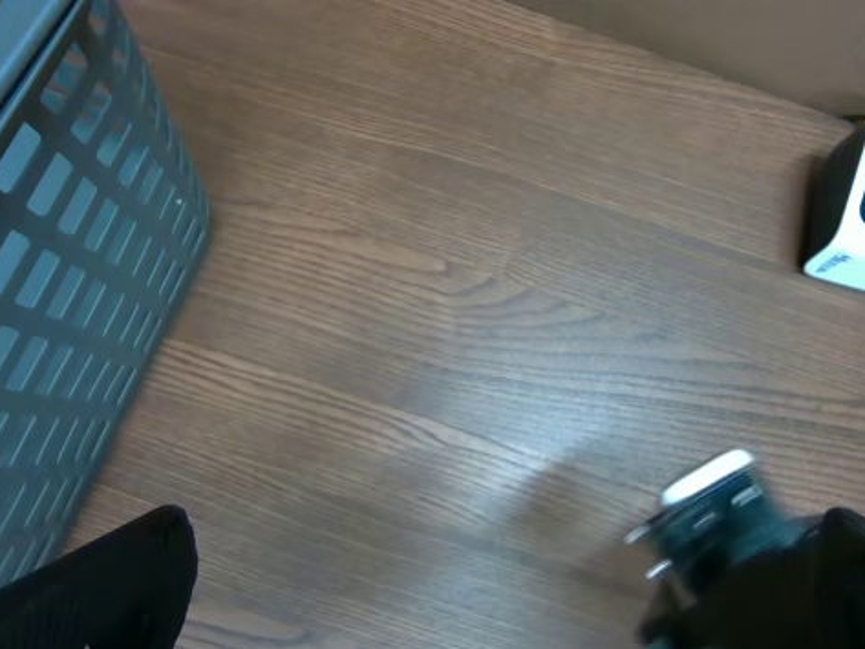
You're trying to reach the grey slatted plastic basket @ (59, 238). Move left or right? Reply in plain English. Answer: For the grey slatted plastic basket, it's left.
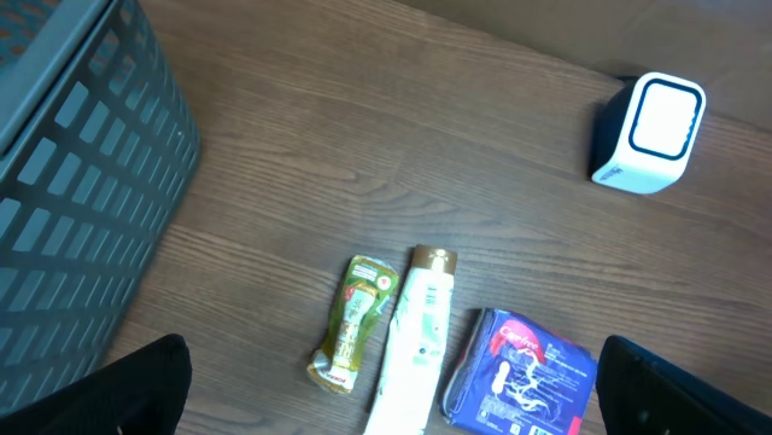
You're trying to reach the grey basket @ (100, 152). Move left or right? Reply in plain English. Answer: For the grey basket, it's left.
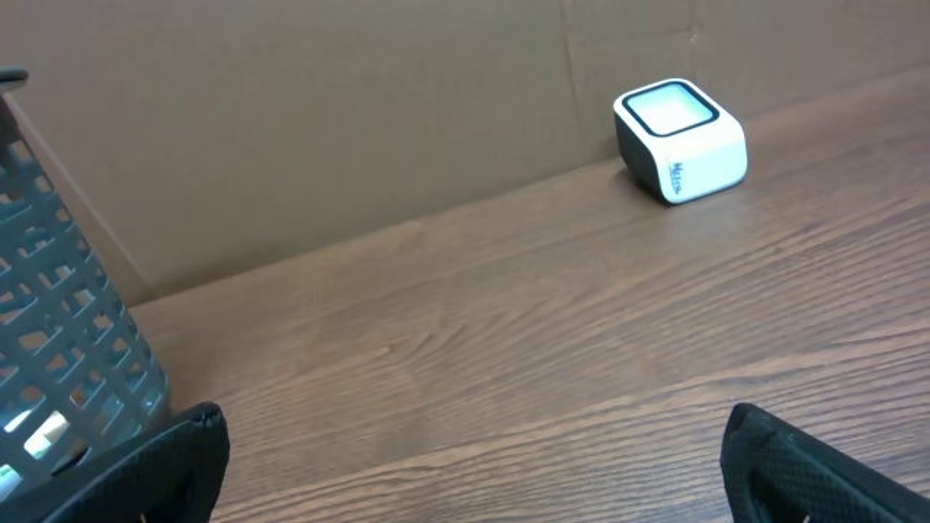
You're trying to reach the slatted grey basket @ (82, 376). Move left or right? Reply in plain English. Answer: For the slatted grey basket, it's left.
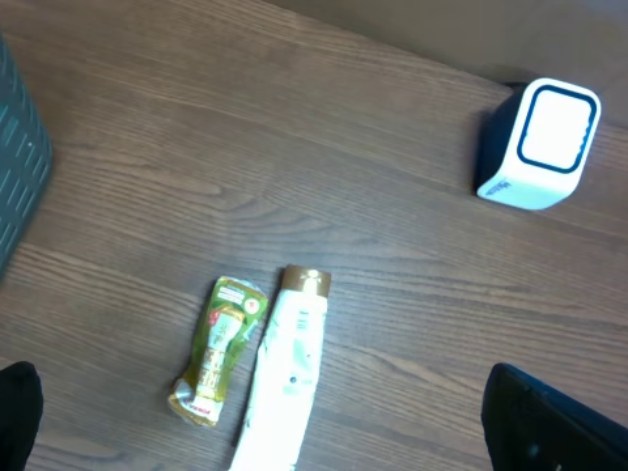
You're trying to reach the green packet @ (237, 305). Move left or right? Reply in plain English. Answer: For the green packet, it's left.
